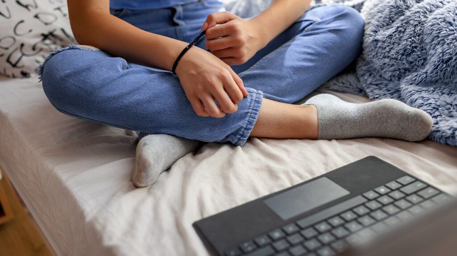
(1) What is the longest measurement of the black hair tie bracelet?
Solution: 8.0 centimeters
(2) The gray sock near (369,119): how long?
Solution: 20.0 centimeters
